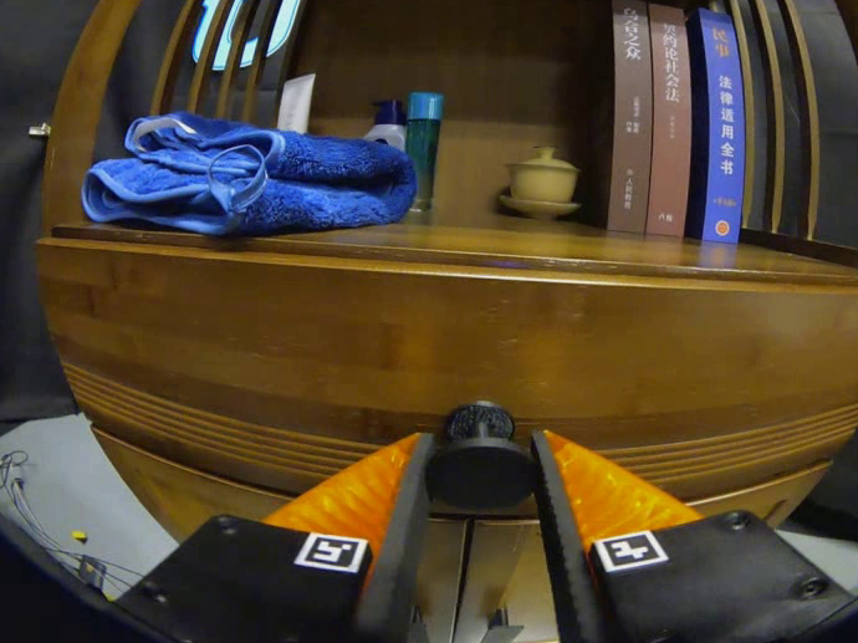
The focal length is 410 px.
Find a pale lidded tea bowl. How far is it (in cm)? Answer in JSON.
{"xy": [542, 177], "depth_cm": 38.2}
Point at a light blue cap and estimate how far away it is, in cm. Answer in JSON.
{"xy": [427, 106], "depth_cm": 37.0}
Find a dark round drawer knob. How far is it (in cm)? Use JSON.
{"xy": [479, 457], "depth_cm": 11.7}
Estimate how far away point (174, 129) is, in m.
0.179
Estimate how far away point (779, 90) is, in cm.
26.7
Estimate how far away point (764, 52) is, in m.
0.268
